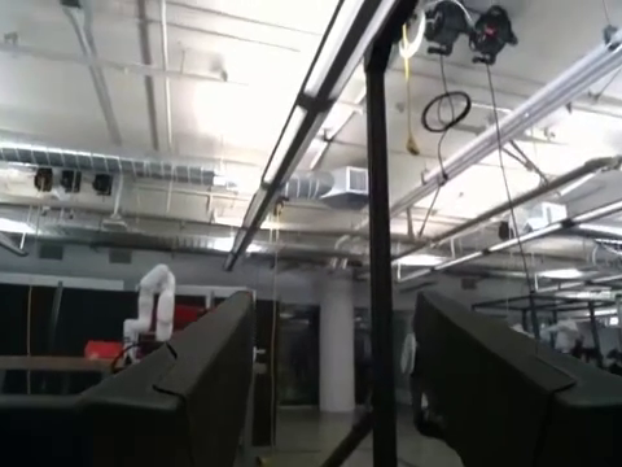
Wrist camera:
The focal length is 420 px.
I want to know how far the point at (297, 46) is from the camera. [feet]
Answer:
8.1 ft
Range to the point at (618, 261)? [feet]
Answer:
15.2 ft
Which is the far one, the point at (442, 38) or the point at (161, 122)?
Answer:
the point at (161, 122)
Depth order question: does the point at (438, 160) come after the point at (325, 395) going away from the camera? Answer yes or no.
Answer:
no
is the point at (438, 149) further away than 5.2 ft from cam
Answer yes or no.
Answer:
yes
